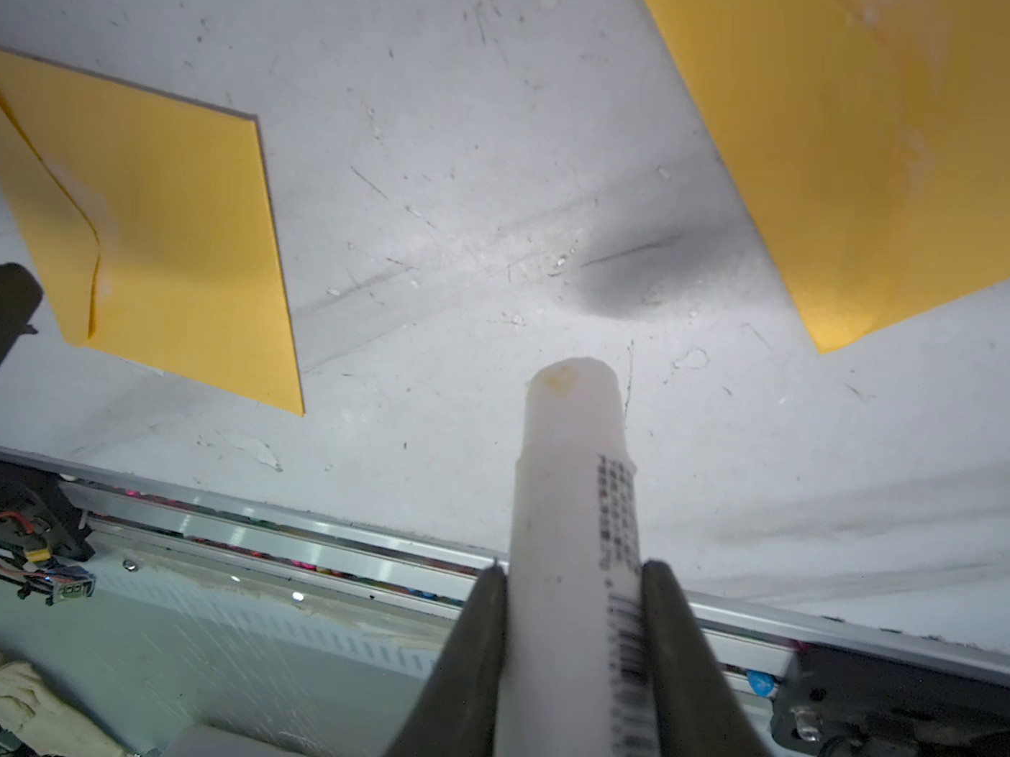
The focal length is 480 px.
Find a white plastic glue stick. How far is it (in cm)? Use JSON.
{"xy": [575, 704], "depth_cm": 6.4}
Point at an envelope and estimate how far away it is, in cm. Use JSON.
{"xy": [129, 177], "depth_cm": 15.7}
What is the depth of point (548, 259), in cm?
14.0
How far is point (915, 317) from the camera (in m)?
0.125
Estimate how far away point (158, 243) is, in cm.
16.9
